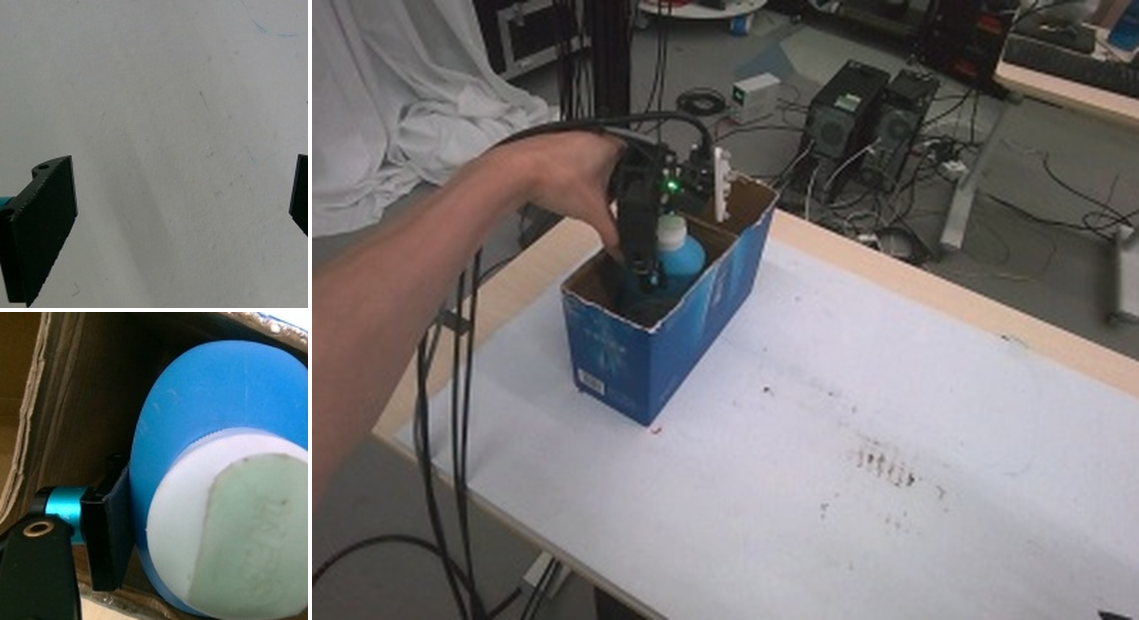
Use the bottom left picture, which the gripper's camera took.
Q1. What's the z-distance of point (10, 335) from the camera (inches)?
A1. ~8.6in

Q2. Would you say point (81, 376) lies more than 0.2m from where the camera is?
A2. No

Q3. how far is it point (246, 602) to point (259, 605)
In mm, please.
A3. ~3mm

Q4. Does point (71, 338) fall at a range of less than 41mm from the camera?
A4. No

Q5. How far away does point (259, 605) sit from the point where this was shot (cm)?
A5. ~6.1cm

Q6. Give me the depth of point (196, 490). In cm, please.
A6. ~6.0cm

